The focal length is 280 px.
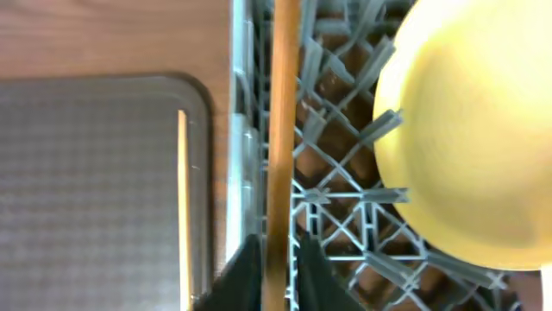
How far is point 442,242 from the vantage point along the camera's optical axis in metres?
0.183

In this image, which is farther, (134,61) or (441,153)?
(134,61)

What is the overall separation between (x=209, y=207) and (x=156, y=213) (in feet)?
0.169

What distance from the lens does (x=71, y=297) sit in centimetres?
26.1

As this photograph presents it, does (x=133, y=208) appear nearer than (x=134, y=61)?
Yes

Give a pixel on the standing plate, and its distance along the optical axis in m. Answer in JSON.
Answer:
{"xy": [467, 130], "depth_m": 0.193}

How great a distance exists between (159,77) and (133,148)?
77mm

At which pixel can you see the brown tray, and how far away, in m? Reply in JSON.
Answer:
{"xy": [86, 190], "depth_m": 0.276}

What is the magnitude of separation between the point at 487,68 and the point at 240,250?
197 mm

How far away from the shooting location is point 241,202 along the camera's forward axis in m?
0.175

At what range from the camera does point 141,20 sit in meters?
0.309

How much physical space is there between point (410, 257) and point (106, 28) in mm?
388

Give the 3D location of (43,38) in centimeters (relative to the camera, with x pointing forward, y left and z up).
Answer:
(30.9, 25.6, 12.9)

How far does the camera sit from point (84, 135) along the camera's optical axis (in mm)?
284

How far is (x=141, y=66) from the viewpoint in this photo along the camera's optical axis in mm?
299

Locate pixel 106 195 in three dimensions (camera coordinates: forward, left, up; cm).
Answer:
(27.4, 16.4, -4.1)

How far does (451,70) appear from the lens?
0.198 metres

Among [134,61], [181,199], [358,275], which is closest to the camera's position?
[358,275]

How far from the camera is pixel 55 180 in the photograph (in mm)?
279

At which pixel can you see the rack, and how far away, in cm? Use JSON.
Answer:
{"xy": [346, 215], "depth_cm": 25.5}
